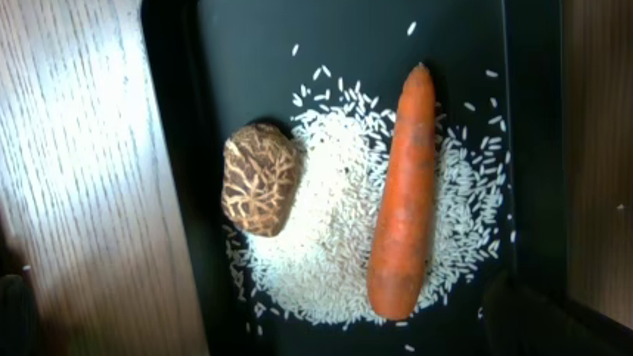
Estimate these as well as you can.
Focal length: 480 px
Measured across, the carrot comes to 1.0in.
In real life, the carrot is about 5.1in long.
